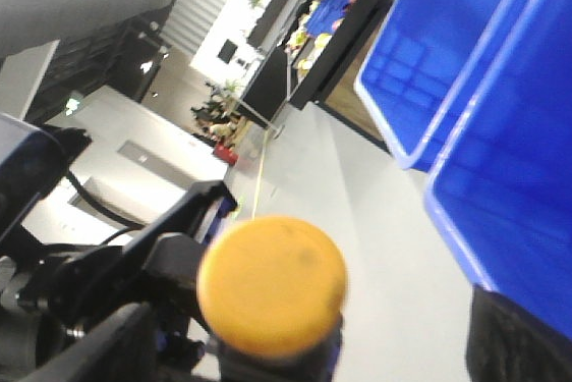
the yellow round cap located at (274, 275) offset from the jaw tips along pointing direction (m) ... 0.011
